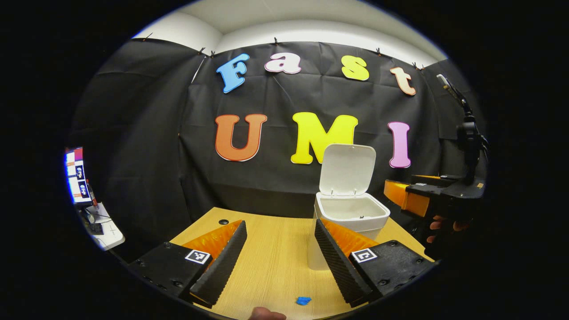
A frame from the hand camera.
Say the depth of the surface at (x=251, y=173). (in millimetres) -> 666 millimetres
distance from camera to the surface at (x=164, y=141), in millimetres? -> 590 millimetres
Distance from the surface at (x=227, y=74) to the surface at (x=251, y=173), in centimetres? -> 74.8 centimetres
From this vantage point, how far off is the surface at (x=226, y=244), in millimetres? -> 86 millimetres
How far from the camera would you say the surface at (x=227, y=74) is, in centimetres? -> 69.8 centimetres
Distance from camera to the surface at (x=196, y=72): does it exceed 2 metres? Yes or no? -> No
